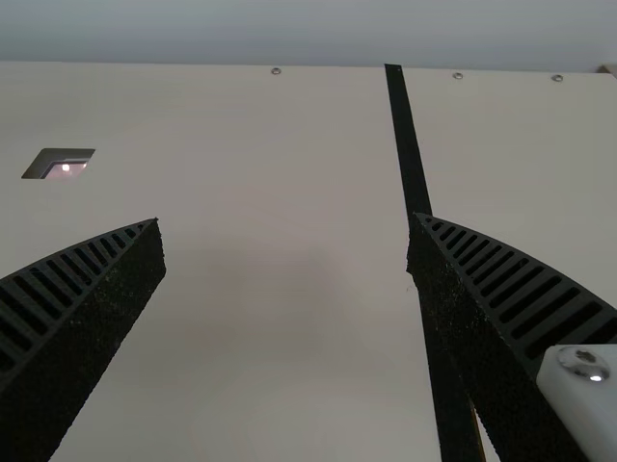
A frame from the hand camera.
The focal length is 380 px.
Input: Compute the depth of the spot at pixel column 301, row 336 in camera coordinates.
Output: 11.6 inches
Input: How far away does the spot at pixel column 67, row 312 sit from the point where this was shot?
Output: 3.0 inches
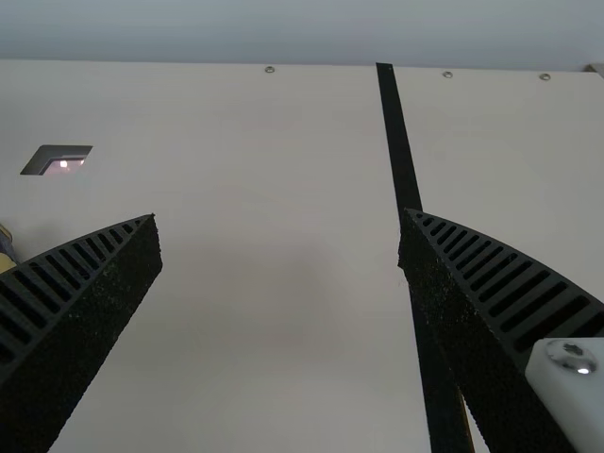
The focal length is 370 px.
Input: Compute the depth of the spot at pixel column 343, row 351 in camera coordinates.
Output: 11.2 inches
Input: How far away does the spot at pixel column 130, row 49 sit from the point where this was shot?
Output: 23.1 inches
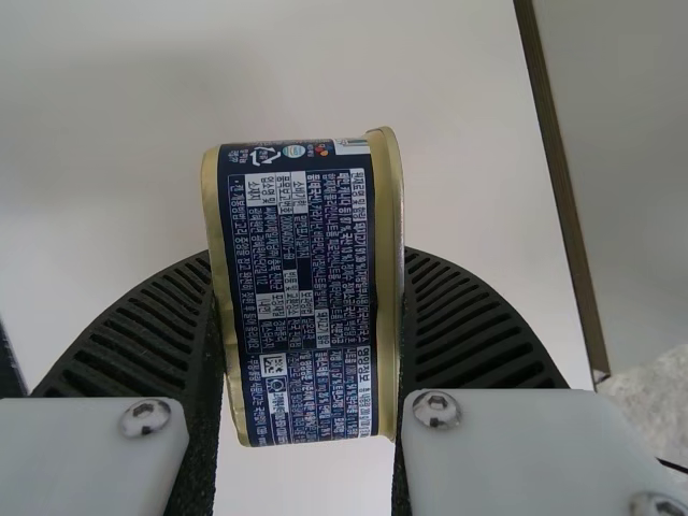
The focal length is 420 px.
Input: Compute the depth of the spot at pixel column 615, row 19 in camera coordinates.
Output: 11.1 inches
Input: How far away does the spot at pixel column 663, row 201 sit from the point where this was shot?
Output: 12.1 inches
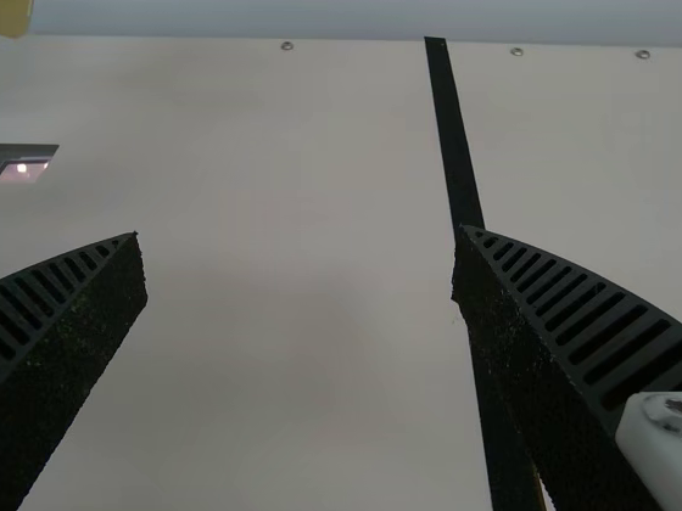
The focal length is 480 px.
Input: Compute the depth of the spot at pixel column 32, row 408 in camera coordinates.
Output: 3.0 inches
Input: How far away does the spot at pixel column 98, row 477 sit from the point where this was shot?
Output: 10.2 inches
